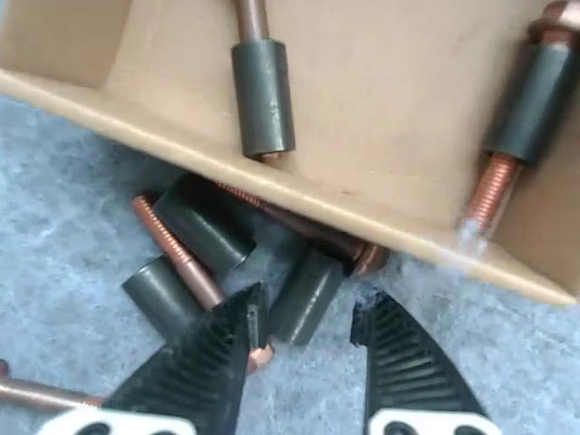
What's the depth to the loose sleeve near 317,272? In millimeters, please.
141 mm
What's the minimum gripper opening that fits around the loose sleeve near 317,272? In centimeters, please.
1.7 cm
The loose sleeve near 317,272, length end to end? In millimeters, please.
34 mm
